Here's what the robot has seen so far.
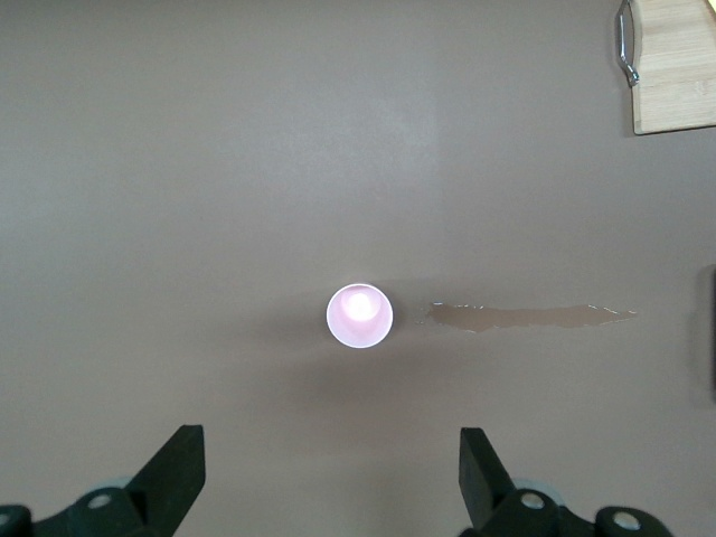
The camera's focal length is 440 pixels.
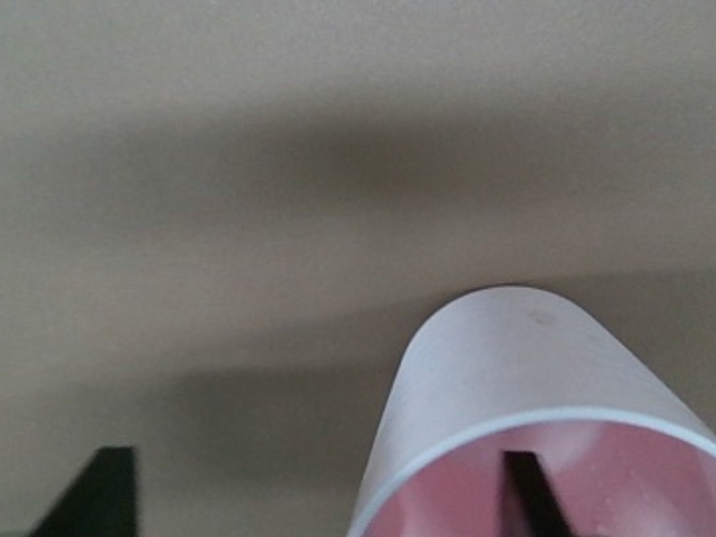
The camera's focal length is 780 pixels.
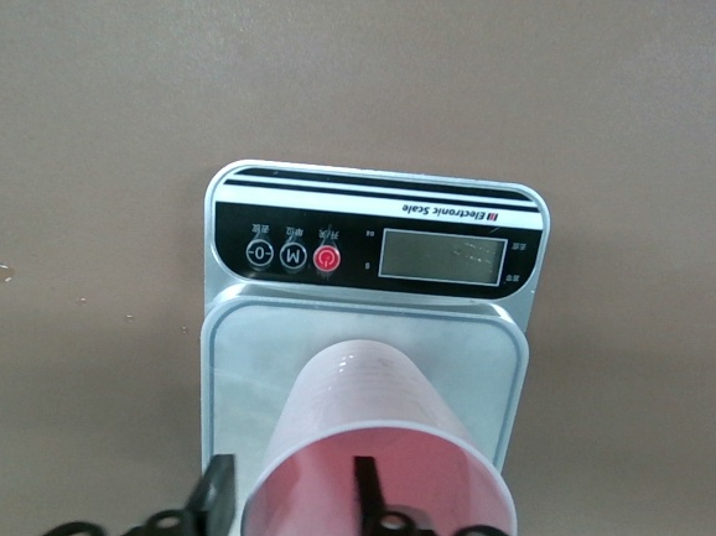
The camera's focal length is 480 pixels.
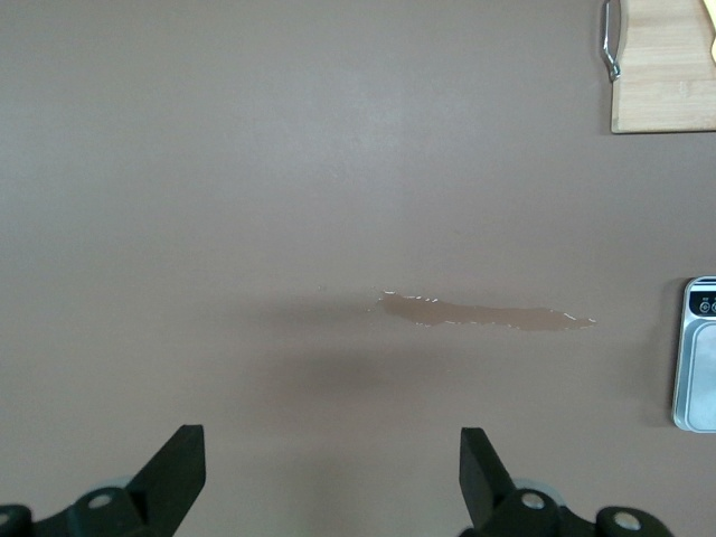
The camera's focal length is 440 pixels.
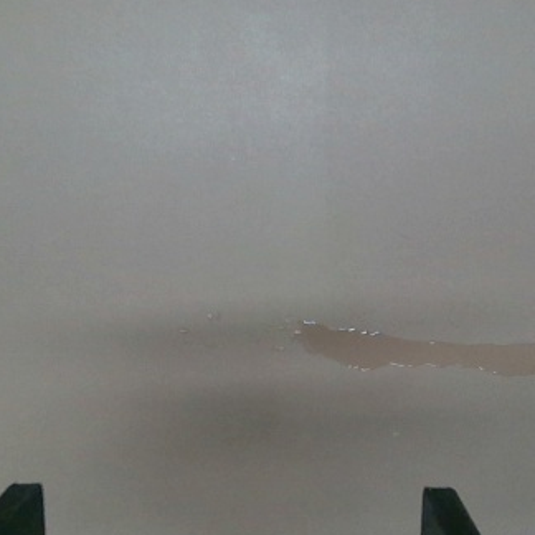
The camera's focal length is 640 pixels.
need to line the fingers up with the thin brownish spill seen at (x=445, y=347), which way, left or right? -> right
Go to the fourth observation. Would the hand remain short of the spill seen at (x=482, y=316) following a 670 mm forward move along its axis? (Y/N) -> N
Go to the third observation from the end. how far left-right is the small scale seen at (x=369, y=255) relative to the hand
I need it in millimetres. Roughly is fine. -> 30 mm to the right
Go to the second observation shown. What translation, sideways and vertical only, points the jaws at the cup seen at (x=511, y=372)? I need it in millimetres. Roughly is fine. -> 36 mm to the right; 33 mm up
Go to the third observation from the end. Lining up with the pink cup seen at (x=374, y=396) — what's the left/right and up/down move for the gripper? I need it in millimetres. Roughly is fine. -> 26 mm to the right; 34 mm up
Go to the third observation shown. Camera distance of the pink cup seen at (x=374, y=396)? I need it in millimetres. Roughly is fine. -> ~150 mm
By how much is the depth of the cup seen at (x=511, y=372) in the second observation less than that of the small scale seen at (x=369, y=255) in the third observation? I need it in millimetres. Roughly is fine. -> 76 mm
